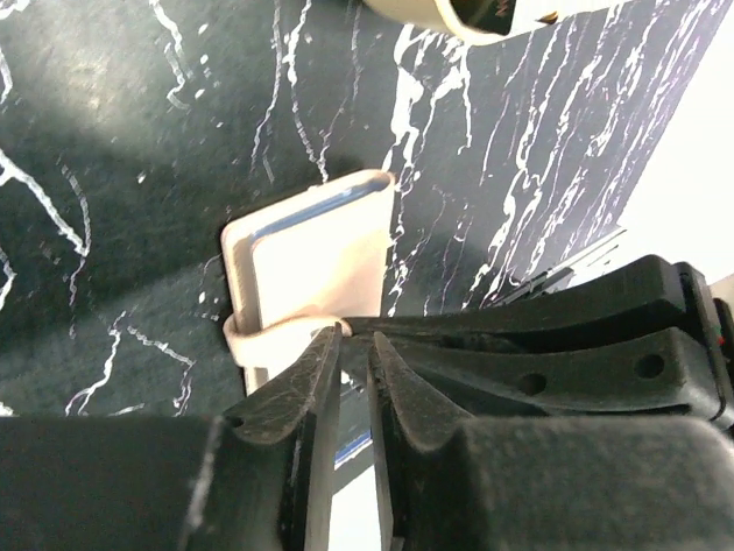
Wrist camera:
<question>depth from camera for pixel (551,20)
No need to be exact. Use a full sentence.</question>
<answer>From the viewpoint of this photo, pixel (551,20) is 13 cm away.</answer>
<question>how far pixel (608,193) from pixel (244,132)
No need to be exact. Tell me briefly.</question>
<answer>Straight-line distance, pixel (608,193) to pixel (244,132): 50 cm.</answer>
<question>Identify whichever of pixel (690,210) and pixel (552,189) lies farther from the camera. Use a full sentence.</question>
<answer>Between pixel (552,189) and pixel (690,210), the one that lies farther from the camera is pixel (690,210).</answer>
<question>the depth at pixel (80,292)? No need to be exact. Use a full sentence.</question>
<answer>The depth of pixel (80,292) is 13 cm.</answer>
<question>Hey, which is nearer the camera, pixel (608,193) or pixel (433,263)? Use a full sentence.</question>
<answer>Between pixel (608,193) and pixel (433,263), the one more in the foreground is pixel (433,263).</answer>
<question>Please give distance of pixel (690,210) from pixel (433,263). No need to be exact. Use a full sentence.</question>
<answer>A straight line from pixel (690,210) to pixel (433,263) would be 52 cm long.</answer>
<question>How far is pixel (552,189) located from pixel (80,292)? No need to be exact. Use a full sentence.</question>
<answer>The direct distance between pixel (552,189) and pixel (80,292) works out to 35 cm.</answer>
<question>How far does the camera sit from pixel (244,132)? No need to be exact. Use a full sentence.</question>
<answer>From the lens, pixel (244,132) is about 15 cm away.</answer>
